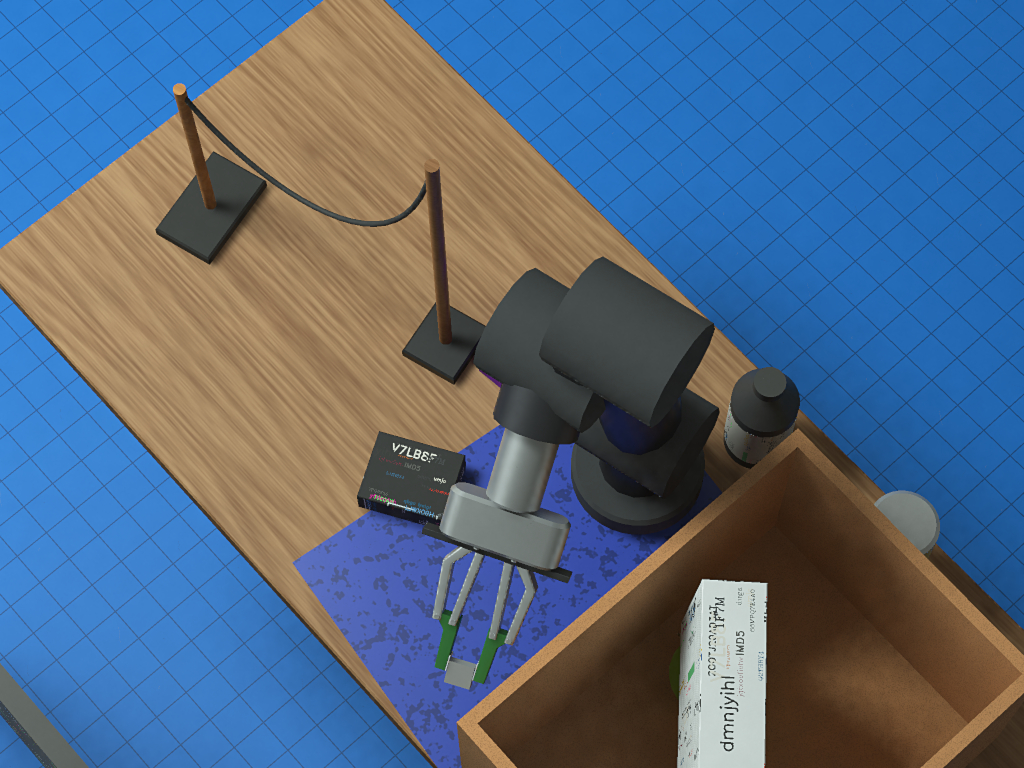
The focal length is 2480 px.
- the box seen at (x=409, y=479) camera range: 2.38 m
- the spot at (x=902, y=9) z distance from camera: 3.56 m
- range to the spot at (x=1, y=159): 3.48 m
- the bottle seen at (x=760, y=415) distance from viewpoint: 2.30 m
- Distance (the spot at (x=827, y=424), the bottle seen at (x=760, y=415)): 1.04 m
